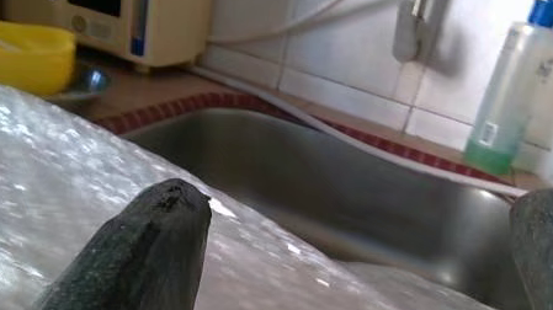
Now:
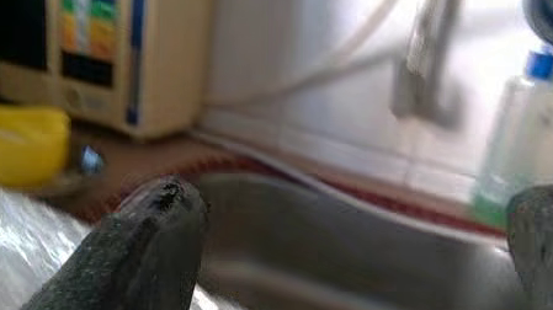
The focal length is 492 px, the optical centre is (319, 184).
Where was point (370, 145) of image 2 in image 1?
[370, 89]
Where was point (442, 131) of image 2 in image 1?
[442, 77]
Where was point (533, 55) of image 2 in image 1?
[538, 4]
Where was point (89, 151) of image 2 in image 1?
[96, 72]
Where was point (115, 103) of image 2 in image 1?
[120, 32]
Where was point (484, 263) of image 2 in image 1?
[475, 208]
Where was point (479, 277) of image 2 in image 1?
[469, 218]
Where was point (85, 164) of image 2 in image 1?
[92, 81]
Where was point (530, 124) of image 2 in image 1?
[528, 71]
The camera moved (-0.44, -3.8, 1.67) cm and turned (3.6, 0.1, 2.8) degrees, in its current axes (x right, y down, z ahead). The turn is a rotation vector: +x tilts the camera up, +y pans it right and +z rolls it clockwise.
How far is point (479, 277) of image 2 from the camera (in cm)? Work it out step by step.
Same point in image 1: (469, 218)
Lens distortion: small
With the camera's turn undone = (469, 218) rotated by (-3.6, -0.1, -2.8) degrees = (471, 242)
Parallax in y = 242 - 277 = -35 px
Pixels from centre = 242 - 184 = 58 px
Depth = (focal length × move down - pixels from centre × move ahead) / parallax = (492 × (-3.8) - 58 × 1.67) / (-35) = (-1869.6 - 96.86) / (-35) = -1966.46 / (-35) = 56.2 cm
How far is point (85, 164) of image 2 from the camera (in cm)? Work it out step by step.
Same point in image 1: (92, 81)
Lens distortion: small
With the camera's turn undone = (92, 81) rotated by (-3.6, -0.1, -2.8) degrees = (89, 124)
Parallax in y = 124 - 164 = -40 px
Pixels from centre = 124 - 184 = -60 px
Depth = (focal length × move down - pixels from centre × move ahead) / parallax = (492 × (-3.8) - (-60) × 1.67) / (-40) = (-1869.6 - (-100.2)) / (-40) = -1769.4 / (-40) = 44.2 cm
